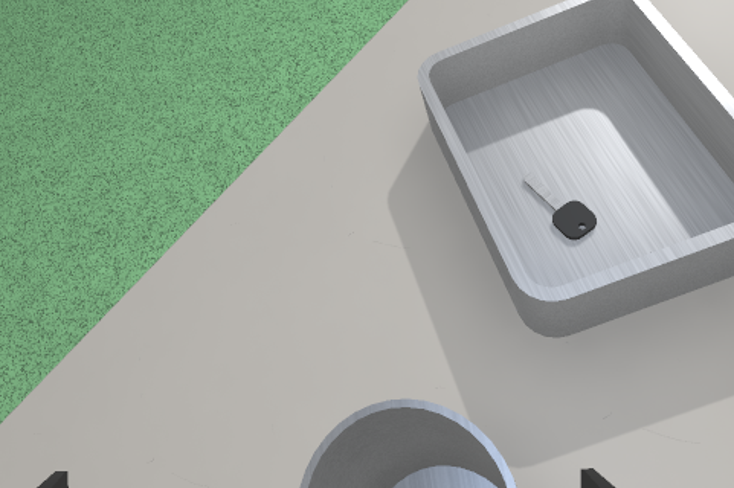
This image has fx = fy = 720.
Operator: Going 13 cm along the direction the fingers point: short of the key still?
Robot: yes
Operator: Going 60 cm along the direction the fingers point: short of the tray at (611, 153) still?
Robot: no
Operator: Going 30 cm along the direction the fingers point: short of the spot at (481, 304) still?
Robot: no
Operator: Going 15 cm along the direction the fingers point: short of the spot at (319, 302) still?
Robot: yes
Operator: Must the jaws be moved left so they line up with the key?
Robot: no
